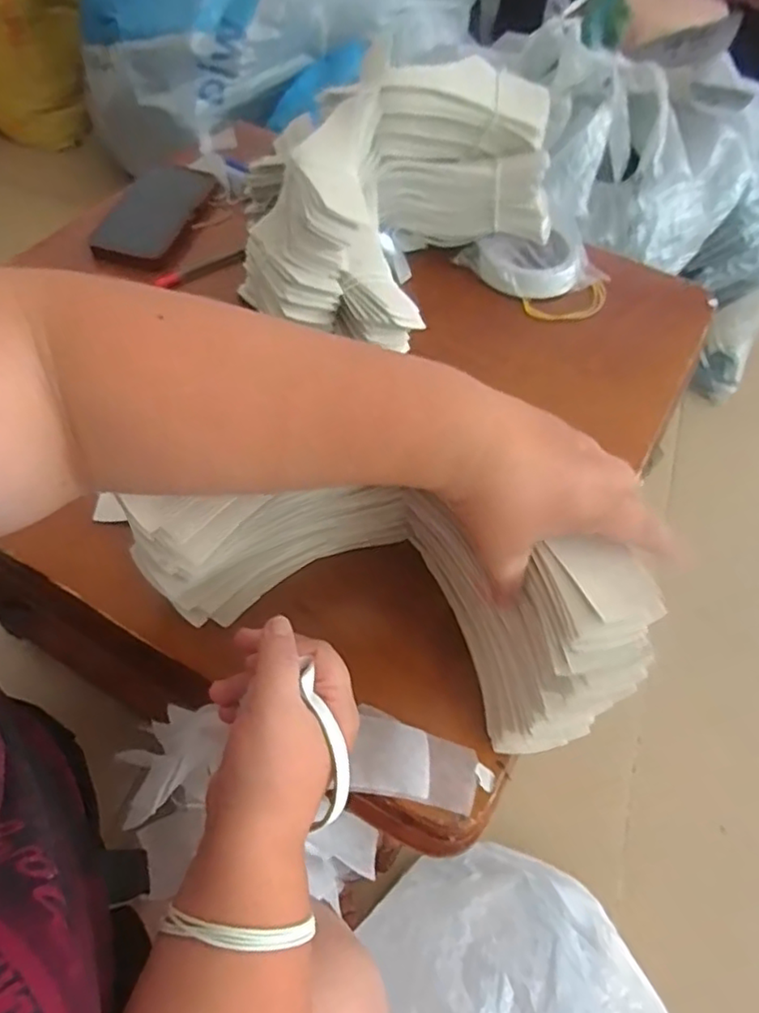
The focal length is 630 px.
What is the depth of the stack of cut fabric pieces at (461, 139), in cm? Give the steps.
Opposite edges: (461, 58), (461, 246)
Physical span ≈ 18.3 cm
Span in pixels = 246 − 58 = 188 px
Depth = focal length × physical span / span in pixels = 630 × 18.3 / 188 = 61.3 cm
